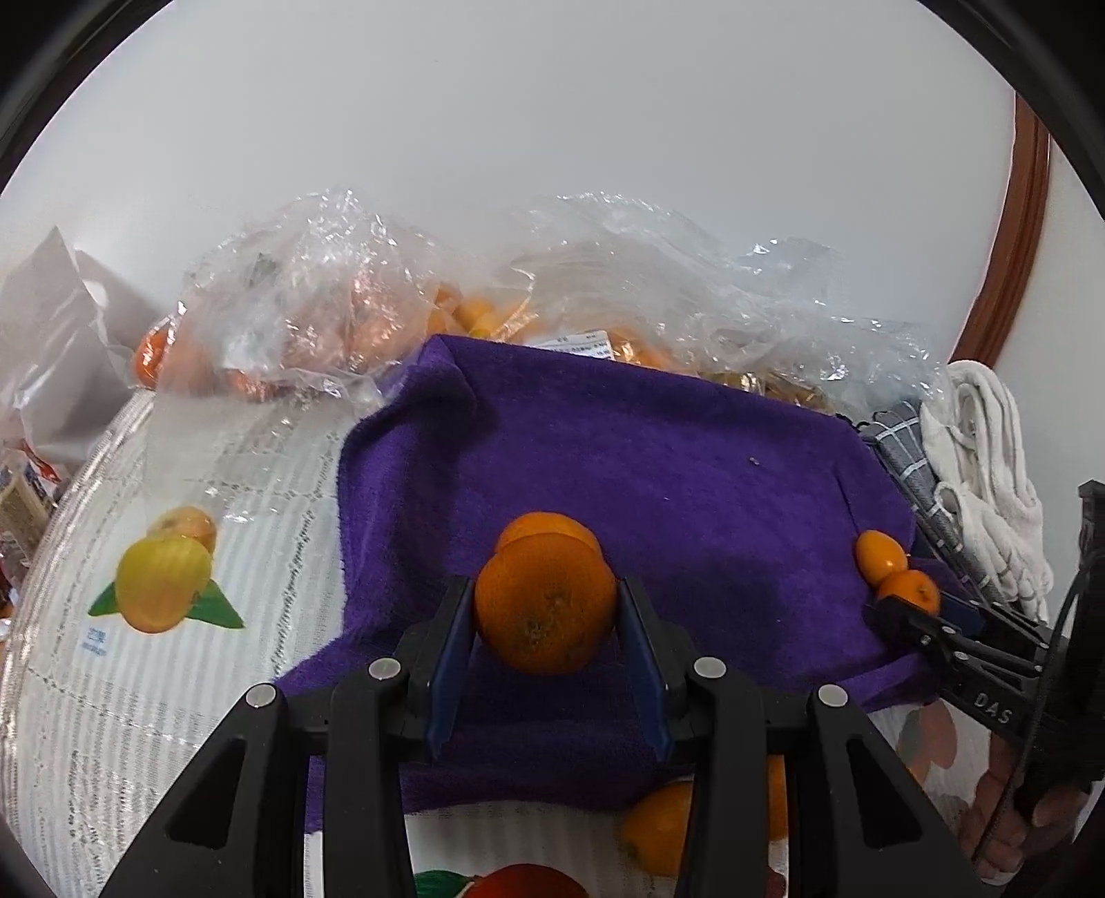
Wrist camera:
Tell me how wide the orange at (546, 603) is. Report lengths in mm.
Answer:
37
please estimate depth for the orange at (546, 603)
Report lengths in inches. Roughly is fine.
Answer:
4
